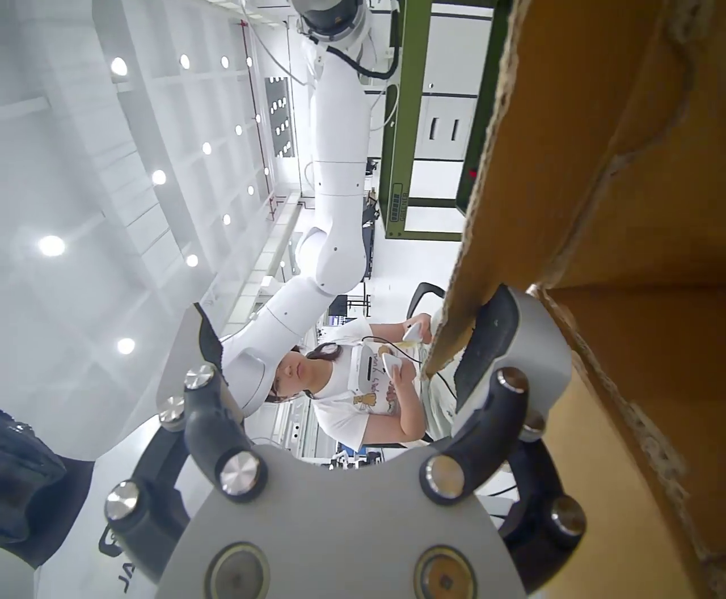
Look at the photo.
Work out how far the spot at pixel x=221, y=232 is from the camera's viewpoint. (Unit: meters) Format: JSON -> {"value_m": 5.639}
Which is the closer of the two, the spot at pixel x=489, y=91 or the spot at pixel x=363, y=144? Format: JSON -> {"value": "spot at pixel x=363, y=144"}
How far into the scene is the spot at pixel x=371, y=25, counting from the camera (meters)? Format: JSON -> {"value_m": 0.302}
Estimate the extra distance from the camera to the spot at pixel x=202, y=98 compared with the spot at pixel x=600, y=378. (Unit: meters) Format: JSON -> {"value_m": 4.661}
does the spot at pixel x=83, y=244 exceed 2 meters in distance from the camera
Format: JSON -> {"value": true}
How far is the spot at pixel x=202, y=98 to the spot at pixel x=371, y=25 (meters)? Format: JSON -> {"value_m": 6.178}
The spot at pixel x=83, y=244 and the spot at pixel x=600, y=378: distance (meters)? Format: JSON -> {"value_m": 4.809}
